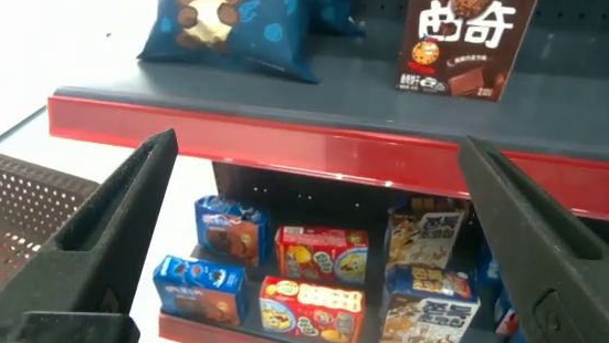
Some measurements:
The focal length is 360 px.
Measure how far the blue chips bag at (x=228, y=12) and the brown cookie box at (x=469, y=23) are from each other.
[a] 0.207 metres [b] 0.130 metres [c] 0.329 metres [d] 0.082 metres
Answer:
[a]
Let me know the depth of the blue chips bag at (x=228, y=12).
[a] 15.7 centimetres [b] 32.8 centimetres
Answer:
[b]
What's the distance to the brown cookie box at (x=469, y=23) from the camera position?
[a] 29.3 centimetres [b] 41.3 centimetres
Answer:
[a]
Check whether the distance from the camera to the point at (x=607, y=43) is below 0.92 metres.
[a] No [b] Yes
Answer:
[b]
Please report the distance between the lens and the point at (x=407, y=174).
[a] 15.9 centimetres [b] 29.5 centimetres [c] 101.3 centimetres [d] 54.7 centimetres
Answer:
[b]
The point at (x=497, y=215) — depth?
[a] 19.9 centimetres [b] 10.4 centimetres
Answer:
[b]
